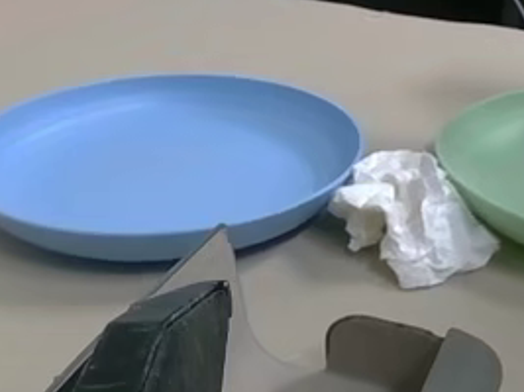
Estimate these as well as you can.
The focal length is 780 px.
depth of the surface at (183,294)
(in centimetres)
9.6
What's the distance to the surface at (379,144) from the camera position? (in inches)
16.4
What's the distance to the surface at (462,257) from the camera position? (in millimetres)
297
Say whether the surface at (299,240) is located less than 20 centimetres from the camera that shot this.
No
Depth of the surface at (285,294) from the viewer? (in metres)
0.296
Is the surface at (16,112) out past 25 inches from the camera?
No
